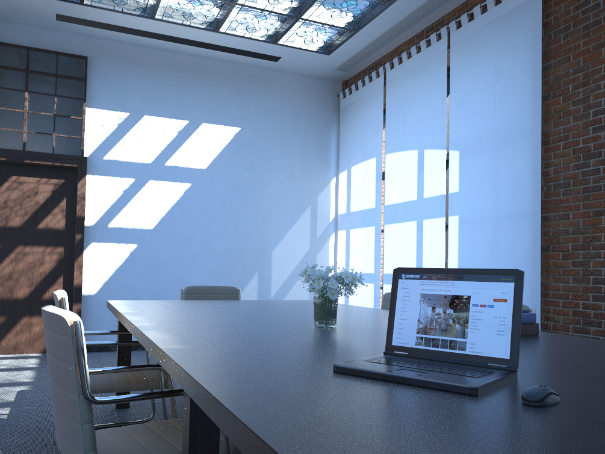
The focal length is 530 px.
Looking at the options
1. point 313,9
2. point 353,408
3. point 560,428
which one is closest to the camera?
point 560,428

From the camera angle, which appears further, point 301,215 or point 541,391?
point 301,215

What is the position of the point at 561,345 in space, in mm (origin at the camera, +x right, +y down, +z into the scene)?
(989, 454, 2023)

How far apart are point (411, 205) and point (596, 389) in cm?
515

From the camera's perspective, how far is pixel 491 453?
774 millimetres

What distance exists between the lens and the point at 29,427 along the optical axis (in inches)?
137

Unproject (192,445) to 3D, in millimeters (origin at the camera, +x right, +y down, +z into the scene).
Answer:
(-348, 689, 1656)

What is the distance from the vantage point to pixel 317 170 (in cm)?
805

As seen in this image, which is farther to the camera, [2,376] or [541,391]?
[2,376]

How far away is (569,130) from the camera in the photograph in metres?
4.47

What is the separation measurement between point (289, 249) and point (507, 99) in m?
3.78

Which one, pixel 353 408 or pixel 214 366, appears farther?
pixel 214 366

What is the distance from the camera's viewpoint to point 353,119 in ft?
25.5

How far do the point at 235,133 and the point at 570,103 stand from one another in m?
4.44

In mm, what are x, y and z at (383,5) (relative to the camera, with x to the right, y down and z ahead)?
(887, -2435, 5978)

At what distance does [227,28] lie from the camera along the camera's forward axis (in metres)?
6.63

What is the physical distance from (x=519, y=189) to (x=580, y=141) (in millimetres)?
654

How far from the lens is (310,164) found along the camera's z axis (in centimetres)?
801

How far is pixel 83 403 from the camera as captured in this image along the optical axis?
170 cm

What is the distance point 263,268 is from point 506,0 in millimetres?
4437

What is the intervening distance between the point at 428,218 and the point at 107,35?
15.1ft

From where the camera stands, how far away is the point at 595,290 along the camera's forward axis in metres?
4.14

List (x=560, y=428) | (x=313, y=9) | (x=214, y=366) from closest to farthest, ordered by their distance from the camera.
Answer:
1. (x=560, y=428)
2. (x=214, y=366)
3. (x=313, y=9)
